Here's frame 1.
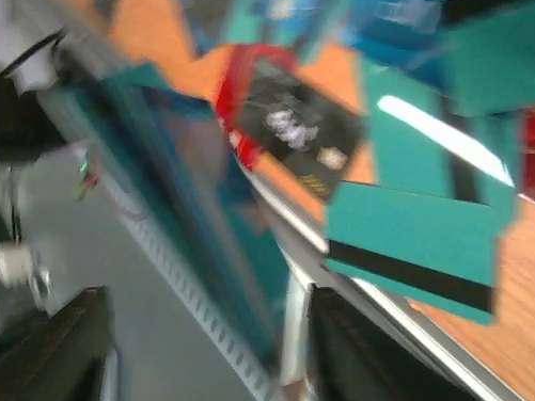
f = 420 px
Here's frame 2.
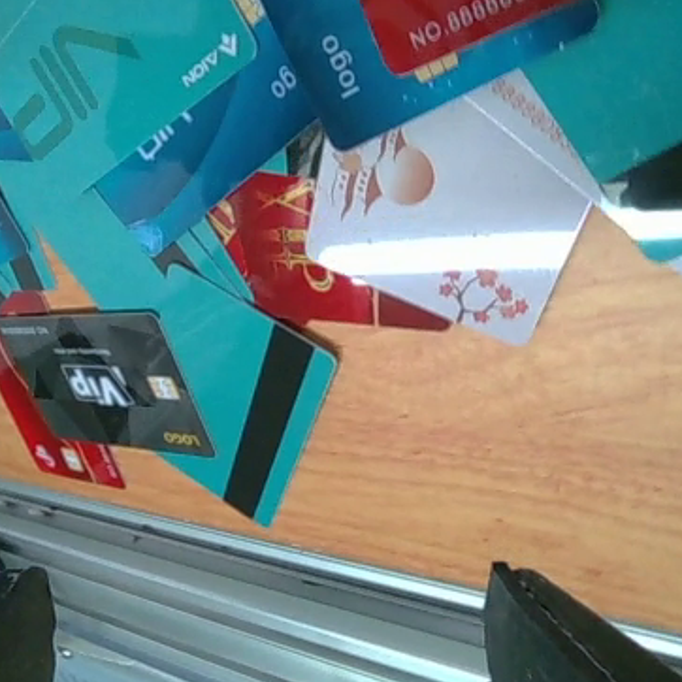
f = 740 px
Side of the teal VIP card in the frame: left.
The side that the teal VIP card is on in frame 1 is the right.
